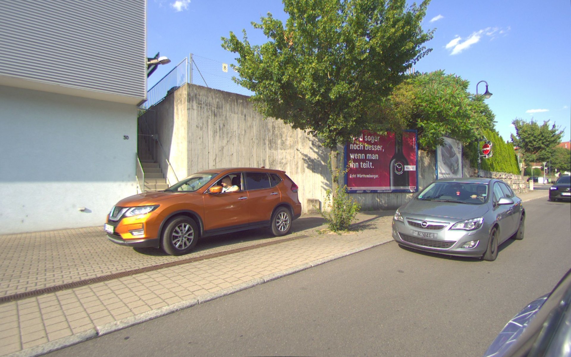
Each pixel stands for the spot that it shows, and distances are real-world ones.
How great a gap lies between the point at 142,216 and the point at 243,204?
2.07 metres

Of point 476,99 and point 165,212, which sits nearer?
point 165,212

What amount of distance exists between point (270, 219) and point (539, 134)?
119ft

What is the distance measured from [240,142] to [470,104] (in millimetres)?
11757

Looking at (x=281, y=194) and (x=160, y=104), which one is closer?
(x=281, y=194)

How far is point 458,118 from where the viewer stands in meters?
12.6

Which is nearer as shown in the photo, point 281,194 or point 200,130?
point 281,194

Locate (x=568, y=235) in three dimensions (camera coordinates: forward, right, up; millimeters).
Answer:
(7462, 7246, -1460)

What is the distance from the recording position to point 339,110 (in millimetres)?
7926

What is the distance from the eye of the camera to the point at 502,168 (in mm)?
24087

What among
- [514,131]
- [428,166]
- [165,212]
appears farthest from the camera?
[514,131]

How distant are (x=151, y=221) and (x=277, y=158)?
22.9 ft

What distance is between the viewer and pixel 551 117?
102 ft

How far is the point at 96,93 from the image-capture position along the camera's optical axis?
9208mm

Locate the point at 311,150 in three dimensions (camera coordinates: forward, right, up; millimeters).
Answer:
(12108, 1216, 974)

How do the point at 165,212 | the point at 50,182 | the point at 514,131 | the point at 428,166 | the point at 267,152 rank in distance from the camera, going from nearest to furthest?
1. the point at 165,212
2. the point at 50,182
3. the point at 267,152
4. the point at 428,166
5. the point at 514,131

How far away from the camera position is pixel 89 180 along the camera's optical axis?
9.42 m

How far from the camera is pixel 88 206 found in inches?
370

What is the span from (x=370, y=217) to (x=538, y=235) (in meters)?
4.51

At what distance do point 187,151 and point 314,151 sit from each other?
5148mm

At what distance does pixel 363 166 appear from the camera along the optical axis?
41.6ft

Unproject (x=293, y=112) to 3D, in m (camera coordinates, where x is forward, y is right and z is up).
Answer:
(7.84, 0.32, 1.60)

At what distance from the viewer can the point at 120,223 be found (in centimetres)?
520
